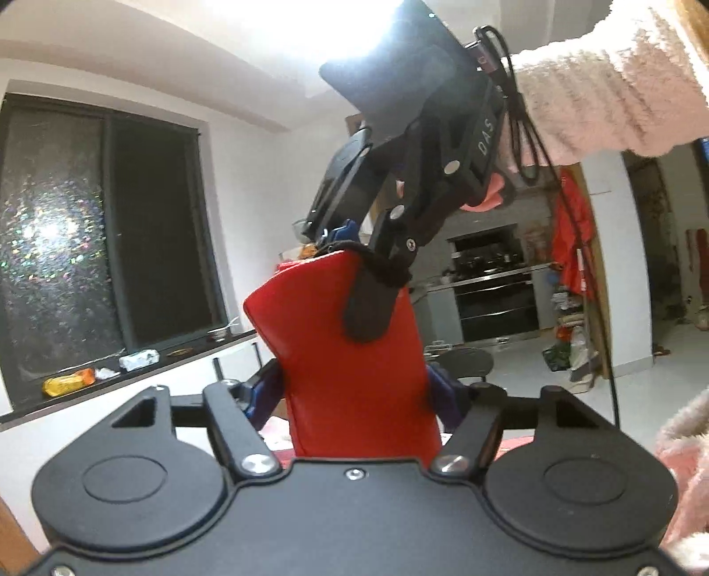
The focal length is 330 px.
Quick one: depth of the red shopping bag located at column 350, row 359?
[a] 12.4 cm
[b] 50.3 cm
[c] 25.0 cm
[d] 6.2 cm
a
closer to camera: the point at column 637, row 324 or the point at column 517, row 263?
[a] the point at column 637, row 324
[b] the point at column 517, row 263
a
Depth to the point at column 270, row 461, please.
[a] 6.4 cm
[b] 12.0 cm
[c] 3.4 cm
a
depth of the point at column 247, row 189
[a] 209.5 cm
[b] 367.4 cm
a
